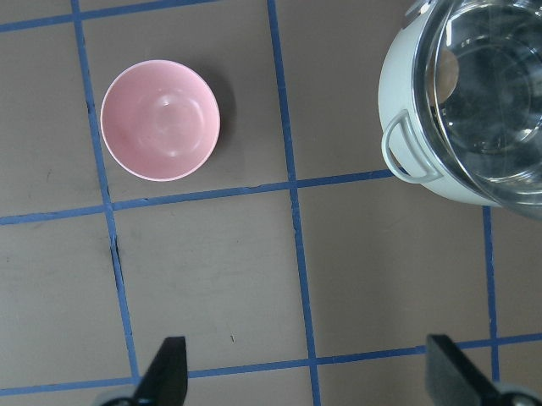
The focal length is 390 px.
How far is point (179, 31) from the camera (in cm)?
48.0
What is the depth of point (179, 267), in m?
0.51
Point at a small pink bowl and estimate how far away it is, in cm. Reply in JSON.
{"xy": [161, 117], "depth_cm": 48.5}
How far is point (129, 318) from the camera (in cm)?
52.2
